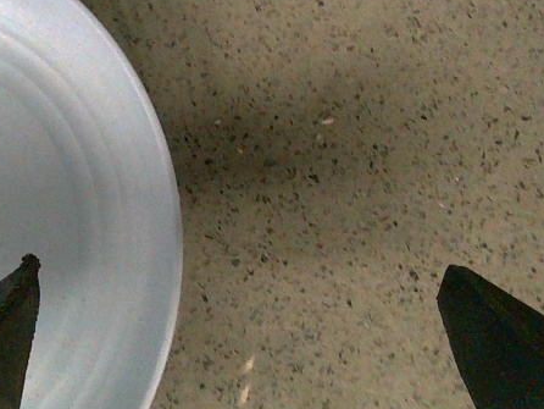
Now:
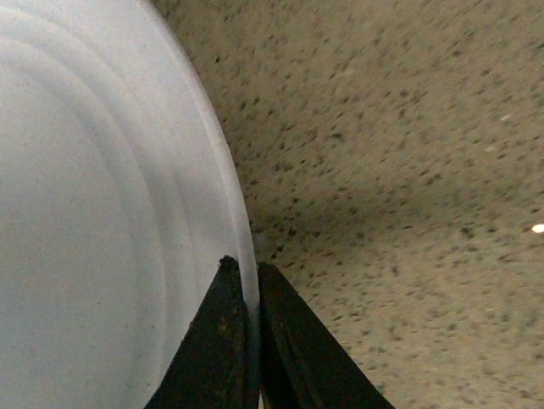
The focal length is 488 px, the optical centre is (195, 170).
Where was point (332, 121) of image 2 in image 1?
[311, 164]
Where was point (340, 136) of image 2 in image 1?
[317, 178]
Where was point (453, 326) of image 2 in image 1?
[392, 357]
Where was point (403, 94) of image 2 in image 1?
[375, 148]
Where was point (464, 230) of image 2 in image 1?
[411, 274]
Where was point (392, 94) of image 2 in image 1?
[366, 147]
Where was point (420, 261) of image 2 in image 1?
[372, 298]
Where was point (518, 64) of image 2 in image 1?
[473, 136]
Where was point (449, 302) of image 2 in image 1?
[392, 335]
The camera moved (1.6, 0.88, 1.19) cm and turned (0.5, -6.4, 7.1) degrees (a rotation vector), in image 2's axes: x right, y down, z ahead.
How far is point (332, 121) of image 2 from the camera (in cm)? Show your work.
In image 1: (311, 164)
Lens distortion: small
Without the rotation = (311, 164) rotated by (-0.5, 6.4, -7.1) degrees = (369, 150)
Shift in x = 369 − 332 = 37 px
Pixels from centre = 369 − 195 = 174 px
Depth = (focal length × move right − pixels from centre × move ahead) / shift = (488 × 1.6 − 174 × 1.19) / 37 = (780.8 − 207.06) / 37 = 573.74 / 37 = 15.5 cm
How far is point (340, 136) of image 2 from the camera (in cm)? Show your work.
In image 1: (317, 178)
Lens distortion: small
Without the rotation = (317, 178) rotated by (-0.5, 6.4, -7.1) degrees = (377, 163)
Shift in x = 377 − 340 = 37 px
Pixels from centre = 377 − 195 = 182 px
Depth = (focal length × move right − pixels from centre × move ahead) / shift = (488 × 1.6 − 182 × 1.19) / 37 = (780.8 − 216.58) / 37 = 564.22 / 37 = 15.2 cm
